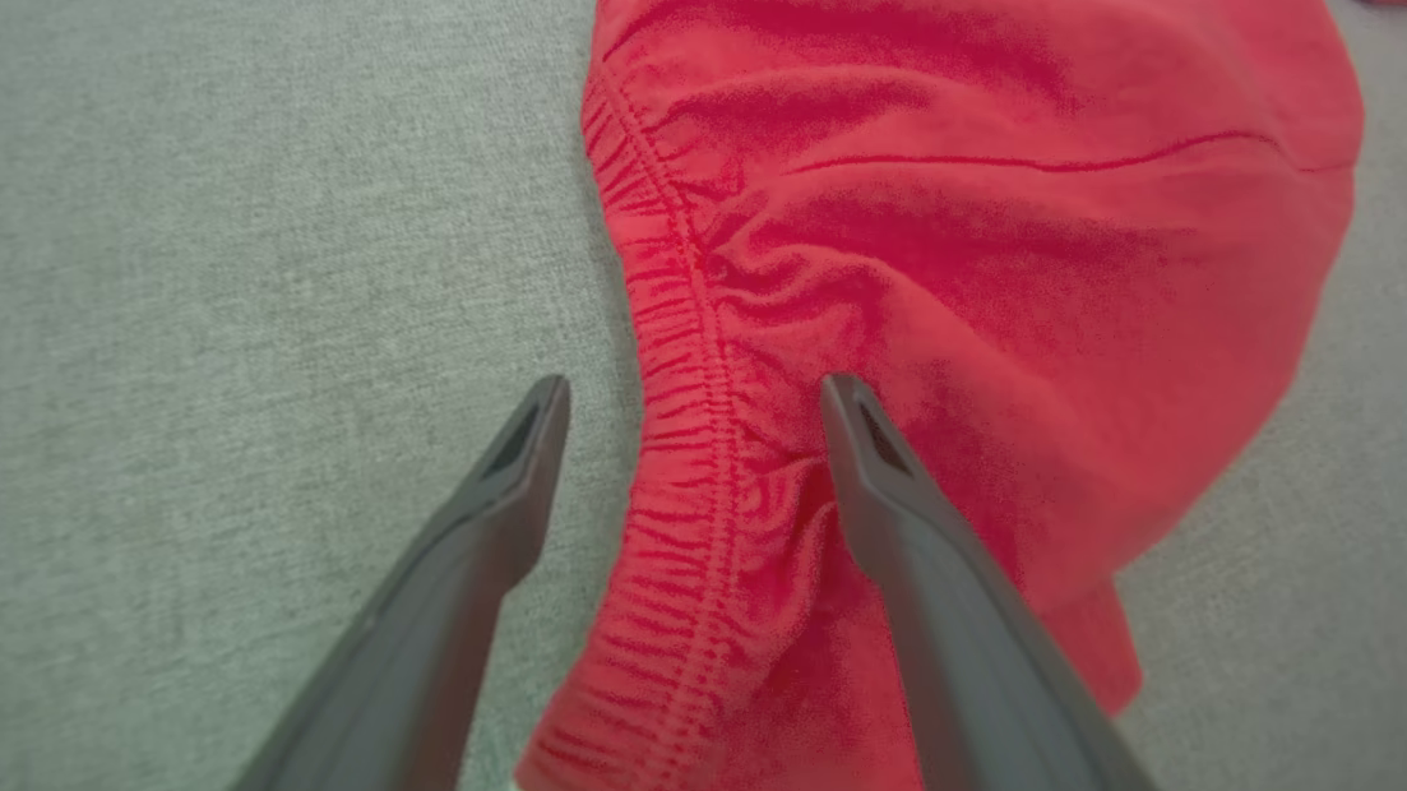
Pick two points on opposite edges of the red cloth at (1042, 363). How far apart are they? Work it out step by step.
Physical span ≈ 14.1 cm
Opposite edges: (636, 323), (1283, 387)
Span in the image = √((1283 − 636)² + (387 − 323)²) = 650 px
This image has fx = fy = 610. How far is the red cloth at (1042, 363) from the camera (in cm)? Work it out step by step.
Depth = focal length × physical span / span in the image = 610 × 14.1 / 650 = 13.2 cm
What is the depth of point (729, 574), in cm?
11.2
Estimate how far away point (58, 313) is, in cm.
11.8
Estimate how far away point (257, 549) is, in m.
0.107
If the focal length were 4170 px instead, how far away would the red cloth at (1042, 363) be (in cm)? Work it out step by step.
Depth = focal length × physical span / span in the image = 4170 × 14.1 / 650 = 90.5 cm
